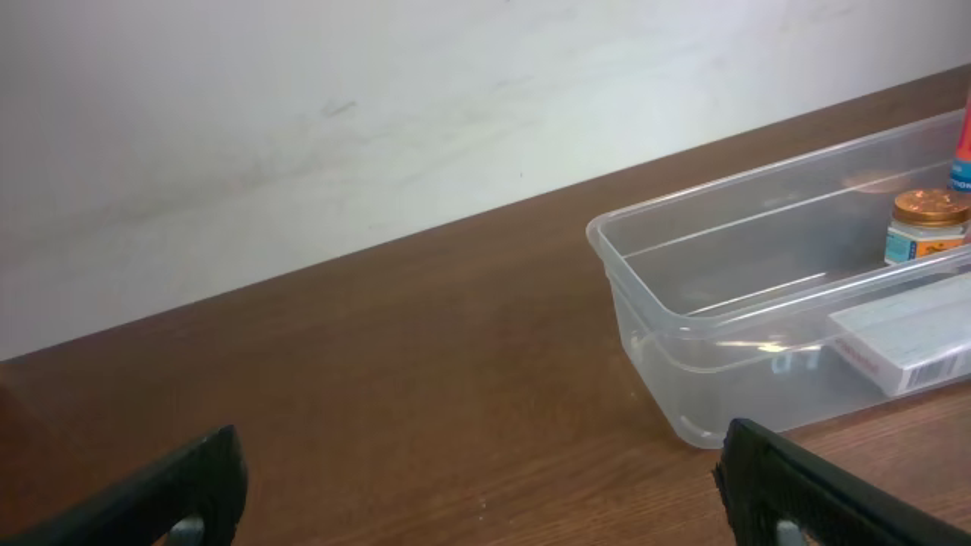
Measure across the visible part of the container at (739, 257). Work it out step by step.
Physical size ≈ 15.9 cm
Opposite edges: (772, 166), (844, 413)
Size in pixels = √((844 - 772)² + (413 - 166)²) = 257 px
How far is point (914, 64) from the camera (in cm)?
64.7
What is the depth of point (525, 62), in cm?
56.6
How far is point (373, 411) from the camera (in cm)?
36.6
